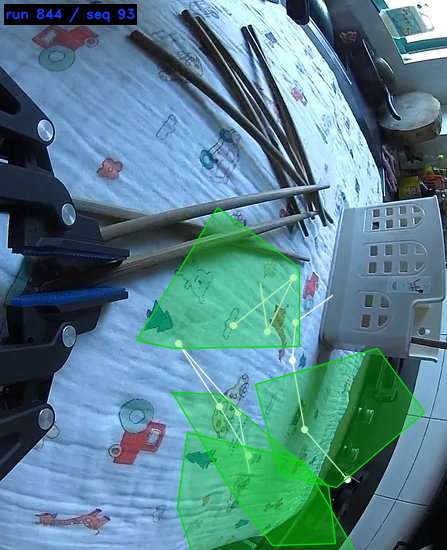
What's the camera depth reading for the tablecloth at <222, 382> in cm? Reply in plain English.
That's 17.9 cm.
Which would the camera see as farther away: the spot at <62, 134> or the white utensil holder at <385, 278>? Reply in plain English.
That would be the white utensil holder at <385, 278>.
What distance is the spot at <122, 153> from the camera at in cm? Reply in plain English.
Its depth is about 12.4 cm.
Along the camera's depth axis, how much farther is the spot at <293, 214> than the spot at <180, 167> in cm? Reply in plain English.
8.8 cm farther.
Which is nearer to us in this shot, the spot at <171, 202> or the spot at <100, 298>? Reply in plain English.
Going with the spot at <100, 298>.
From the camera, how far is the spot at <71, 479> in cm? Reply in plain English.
Roughly 10.0 cm from the viewpoint.
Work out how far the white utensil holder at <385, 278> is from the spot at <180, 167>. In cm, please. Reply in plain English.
About 24.3 cm, straight-line.
